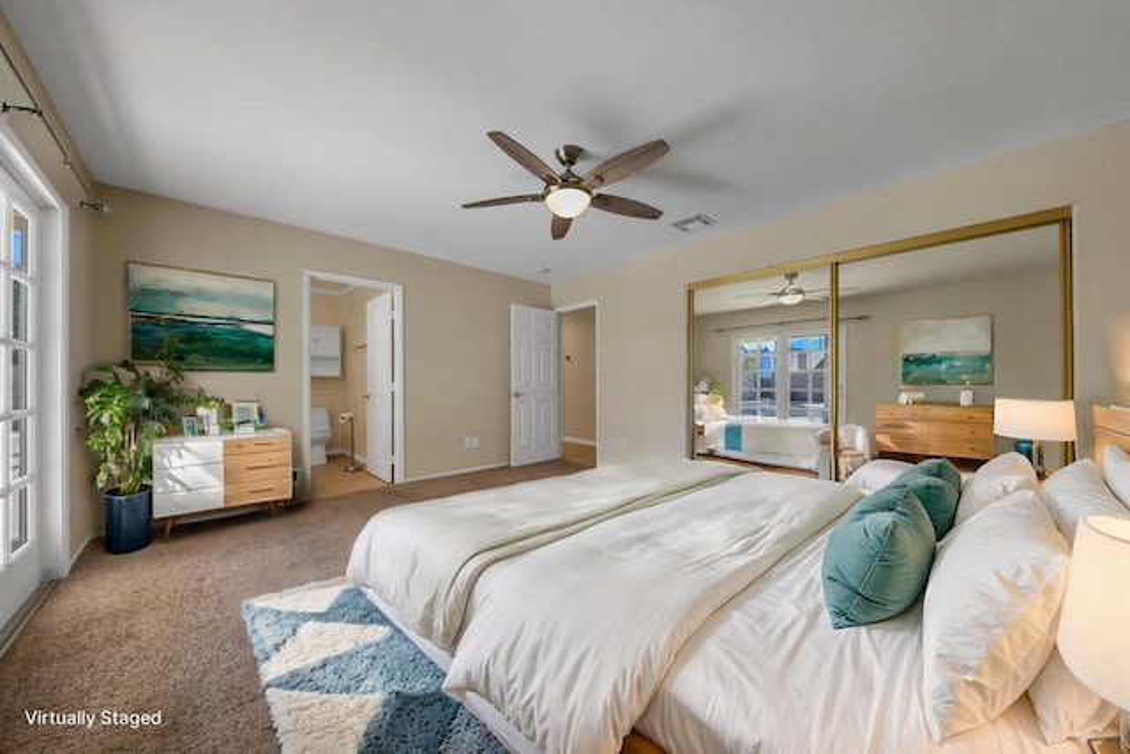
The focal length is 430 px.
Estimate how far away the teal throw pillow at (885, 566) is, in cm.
105.2
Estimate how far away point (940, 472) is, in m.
1.68
